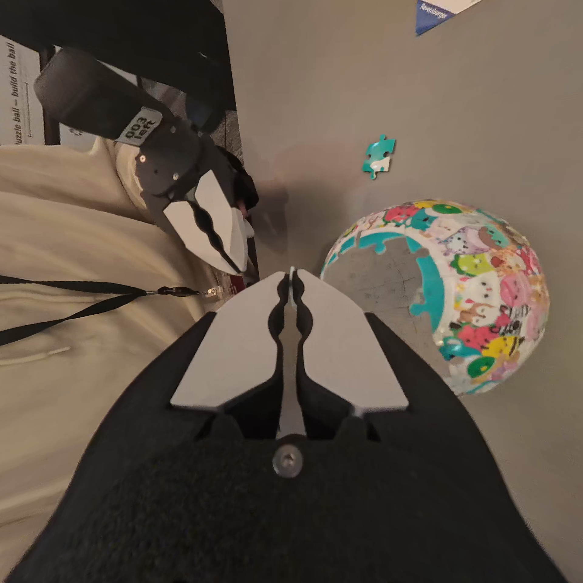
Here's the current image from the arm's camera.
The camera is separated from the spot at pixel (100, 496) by 4.7 cm.
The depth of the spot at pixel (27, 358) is 28.7 cm.
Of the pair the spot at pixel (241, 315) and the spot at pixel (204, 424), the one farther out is the spot at pixel (241, 315).
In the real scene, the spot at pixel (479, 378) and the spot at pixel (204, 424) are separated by 12.2 cm, point to point.
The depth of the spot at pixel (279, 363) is 7.5 cm.
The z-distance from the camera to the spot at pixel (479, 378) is 11.4 cm.
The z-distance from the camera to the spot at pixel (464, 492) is 4.8 cm.
